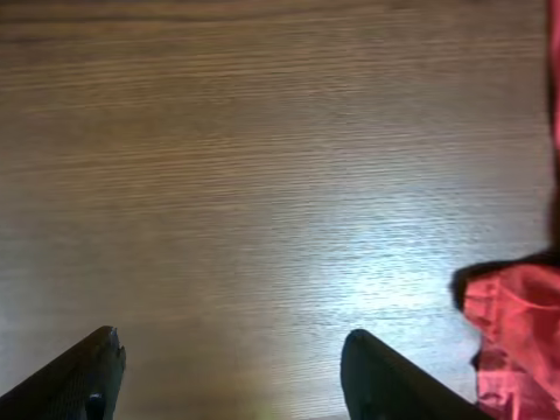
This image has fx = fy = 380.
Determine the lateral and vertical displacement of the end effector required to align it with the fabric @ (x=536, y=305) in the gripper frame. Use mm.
It's 193 mm right and 83 mm down in the gripper's frame.
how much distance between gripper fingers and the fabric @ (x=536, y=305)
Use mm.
I estimate 242 mm.
